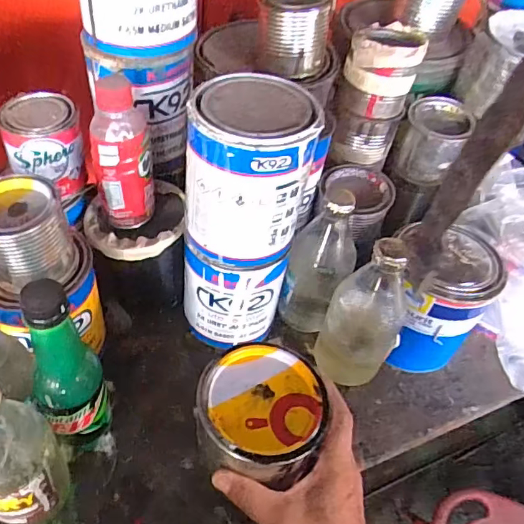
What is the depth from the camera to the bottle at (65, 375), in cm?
39.0
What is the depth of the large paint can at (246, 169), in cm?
42.1
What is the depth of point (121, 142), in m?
0.425
